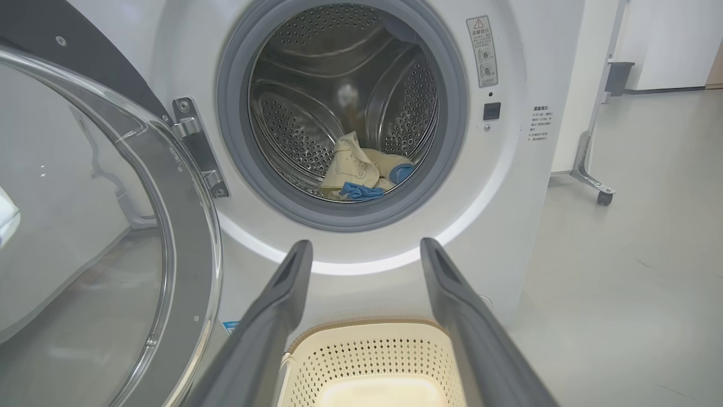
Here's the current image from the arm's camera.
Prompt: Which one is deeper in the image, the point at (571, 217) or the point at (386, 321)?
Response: Looks like the point at (571, 217).

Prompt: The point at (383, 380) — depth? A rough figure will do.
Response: About 48 centimetres.

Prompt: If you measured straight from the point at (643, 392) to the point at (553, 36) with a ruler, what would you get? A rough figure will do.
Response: That's roughly 71 centimetres.

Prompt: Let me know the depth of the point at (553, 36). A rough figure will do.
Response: Around 28 centimetres.

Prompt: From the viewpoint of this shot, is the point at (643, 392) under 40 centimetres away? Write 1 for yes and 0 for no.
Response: 0

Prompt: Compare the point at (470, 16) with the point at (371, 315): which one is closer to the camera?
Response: The point at (470, 16), by the look of it.

